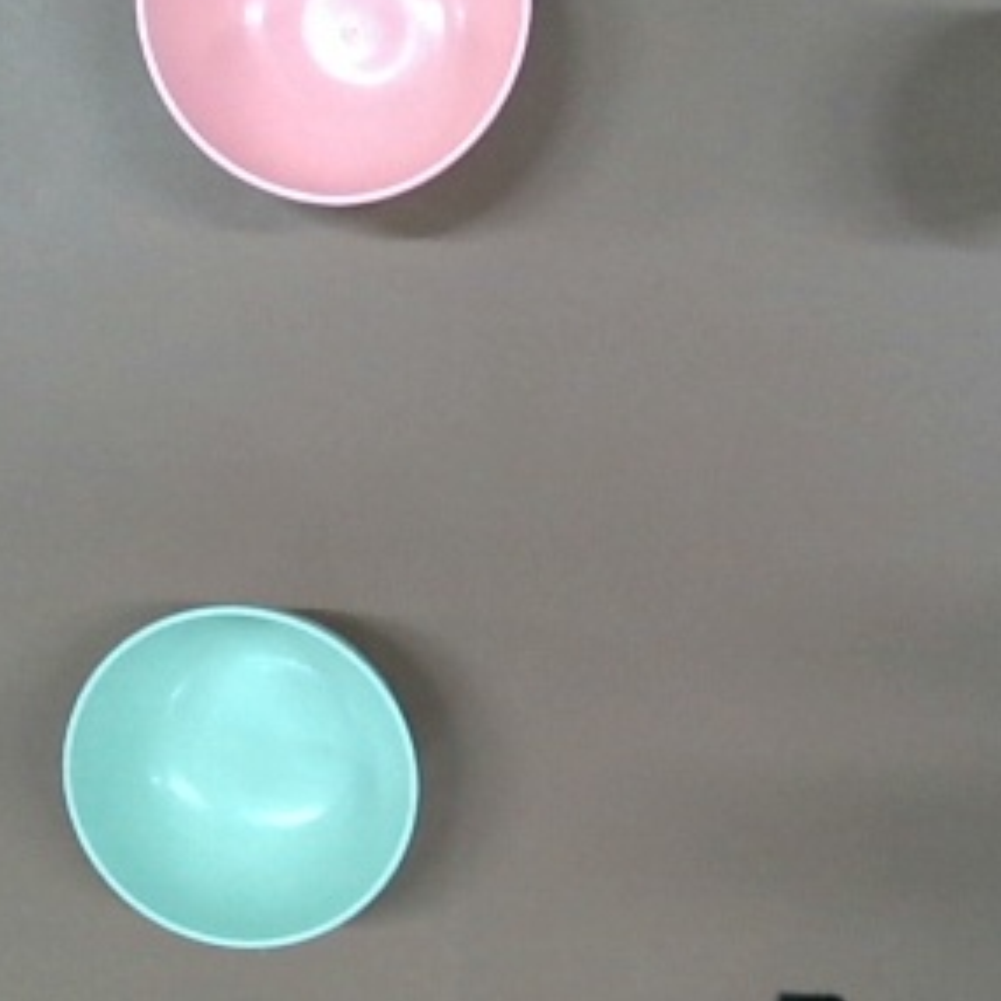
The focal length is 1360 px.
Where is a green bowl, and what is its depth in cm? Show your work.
Position in the image: (239, 754)
Edge pixels: (115, 650), (365, 900)
Apparent size = √((365 - 115)² + (900 - 650)²) = 354 px
Actual size ≈ 13.8 cm
Depth = focal length × actual size / apparent size = 1360 × 13.8 / 354 = 53.0 cm
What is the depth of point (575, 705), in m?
0.549
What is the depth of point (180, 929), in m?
0.529
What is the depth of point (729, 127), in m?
0.507
